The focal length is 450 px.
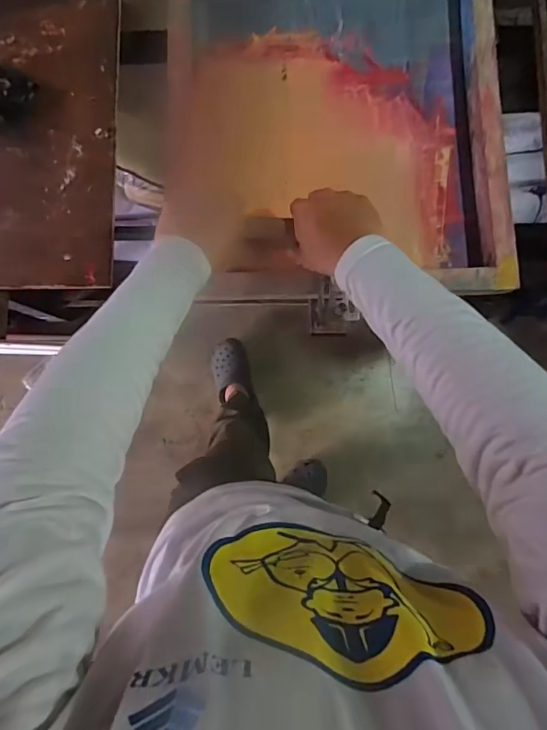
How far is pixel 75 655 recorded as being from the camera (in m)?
0.254

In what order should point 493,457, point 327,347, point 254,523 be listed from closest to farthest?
1. point 493,457
2. point 254,523
3. point 327,347

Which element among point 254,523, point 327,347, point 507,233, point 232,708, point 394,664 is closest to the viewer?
point 232,708

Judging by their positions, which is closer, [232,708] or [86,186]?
[232,708]

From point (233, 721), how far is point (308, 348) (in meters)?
1.306

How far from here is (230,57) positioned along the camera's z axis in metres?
0.620

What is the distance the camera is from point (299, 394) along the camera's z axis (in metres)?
1.528

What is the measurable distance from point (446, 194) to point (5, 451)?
0.602 metres

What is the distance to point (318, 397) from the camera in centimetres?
151.3

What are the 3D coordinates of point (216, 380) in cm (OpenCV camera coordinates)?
(-18.1, 4.2, 142.6)

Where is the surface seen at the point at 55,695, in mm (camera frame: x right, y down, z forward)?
(-108, 162, 230)

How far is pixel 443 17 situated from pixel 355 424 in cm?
109.4

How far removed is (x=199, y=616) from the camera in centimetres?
28.1

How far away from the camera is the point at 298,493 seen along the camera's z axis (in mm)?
612

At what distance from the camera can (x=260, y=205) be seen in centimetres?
61.5

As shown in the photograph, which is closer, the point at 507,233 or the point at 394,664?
the point at 394,664

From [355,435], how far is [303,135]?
104.6cm

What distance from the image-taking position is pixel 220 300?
0.595 m

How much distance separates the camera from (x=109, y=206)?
61.2cm

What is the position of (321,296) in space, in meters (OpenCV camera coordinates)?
(0.061, -0.090, 0.575)

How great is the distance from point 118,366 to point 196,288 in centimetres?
12.8

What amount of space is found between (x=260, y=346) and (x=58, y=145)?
0.960m

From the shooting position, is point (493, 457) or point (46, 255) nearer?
point (493, 457)
